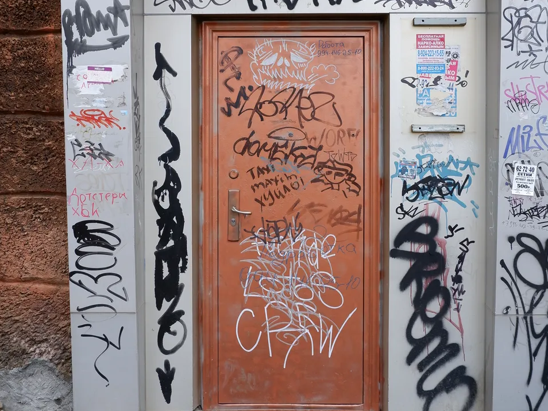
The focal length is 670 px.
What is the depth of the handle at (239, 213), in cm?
359.0
